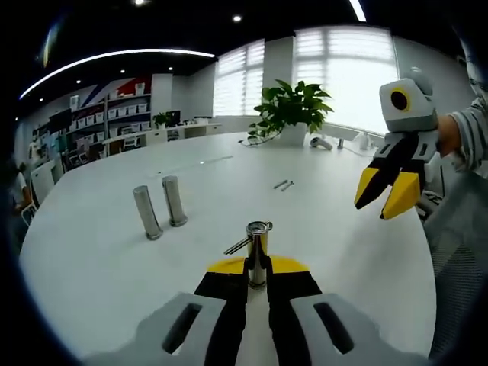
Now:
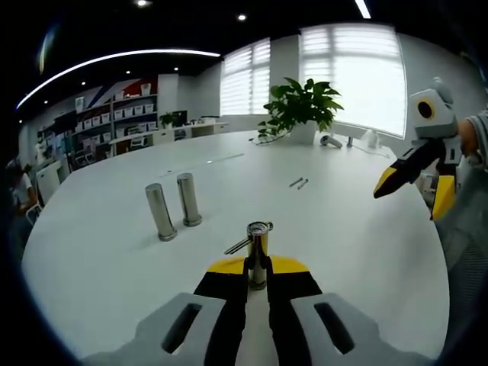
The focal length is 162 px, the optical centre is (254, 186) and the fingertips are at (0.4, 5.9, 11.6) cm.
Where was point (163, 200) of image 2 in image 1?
[149, 202]
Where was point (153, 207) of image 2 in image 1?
[140, 208]
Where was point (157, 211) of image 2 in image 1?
[144, 212]
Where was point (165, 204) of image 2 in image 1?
[151, 205]
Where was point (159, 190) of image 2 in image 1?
[146, 192]
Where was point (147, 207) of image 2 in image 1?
[135, 208]
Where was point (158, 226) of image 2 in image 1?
[146, 226]
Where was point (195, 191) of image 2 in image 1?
[179, 193]
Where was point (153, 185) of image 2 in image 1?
[140, 187]
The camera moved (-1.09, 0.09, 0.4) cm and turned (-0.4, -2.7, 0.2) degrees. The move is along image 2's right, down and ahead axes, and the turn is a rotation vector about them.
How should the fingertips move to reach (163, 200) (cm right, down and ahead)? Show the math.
Same point in image 1: (149, 202)
Lens distortion: too large to triangulate
Depth: about 15.5 cm
Right of the camera: about -9.8 cm
Down from the camera: about 1.6 cm
From the fingertips = (right, down, depth) - fingertips = (-9.8, 1.6, 15.5) - (0.4, 5.9, 11.6) = (-10.2, -4.3, 3.9) cm
Between the fingers? no
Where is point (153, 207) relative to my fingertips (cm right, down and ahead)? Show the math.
Same point in image 1: (140, 208)
Lens distortion: too large to triangulate
Depth: about 14.7 cm
Right of the camera: about -10.7 cm
Down from the camera: about 2.3 cm
From the fingertips = (right, down, depth) - fingertips = (-10.7, 2.3, 14.7) - (0.4, 5.9, 11.6) = (-11.1, -3.6, 3.1) cm
Between the fingers? no
